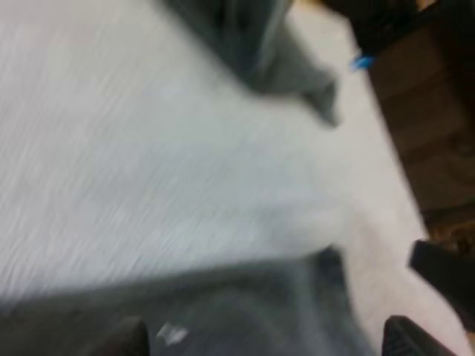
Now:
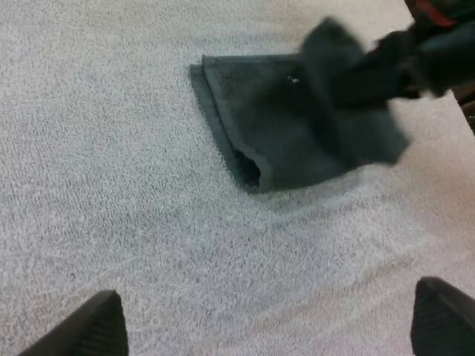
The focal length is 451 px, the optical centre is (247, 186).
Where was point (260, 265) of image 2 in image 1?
out of view
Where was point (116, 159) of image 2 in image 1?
out of view
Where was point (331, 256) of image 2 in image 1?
out of view
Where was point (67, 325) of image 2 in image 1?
on the gripper
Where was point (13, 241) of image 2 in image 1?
out of view
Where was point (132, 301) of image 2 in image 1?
out of view
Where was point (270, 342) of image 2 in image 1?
out of view
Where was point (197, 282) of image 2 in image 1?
out of view
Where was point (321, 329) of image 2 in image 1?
out of view
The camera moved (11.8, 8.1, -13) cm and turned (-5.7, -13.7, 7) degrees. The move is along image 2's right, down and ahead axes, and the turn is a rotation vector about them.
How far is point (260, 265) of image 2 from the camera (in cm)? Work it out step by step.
Match in image 1: out of view, so can't triangulate
Estimated depth ≈ 34.1 cm
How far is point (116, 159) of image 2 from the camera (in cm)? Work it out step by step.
Match in image 1: out of view, so can't triangulate
Estimated depth ≈ 31.4 cm
